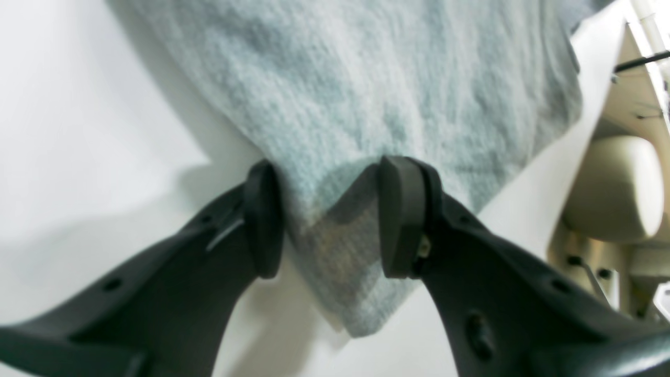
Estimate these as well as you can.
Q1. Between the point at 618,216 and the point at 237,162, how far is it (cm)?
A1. Around 196.6 centimeters.

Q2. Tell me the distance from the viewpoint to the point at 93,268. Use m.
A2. 0.084 meters or so.

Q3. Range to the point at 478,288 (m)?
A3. 0.069 meters.

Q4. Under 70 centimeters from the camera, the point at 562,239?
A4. no

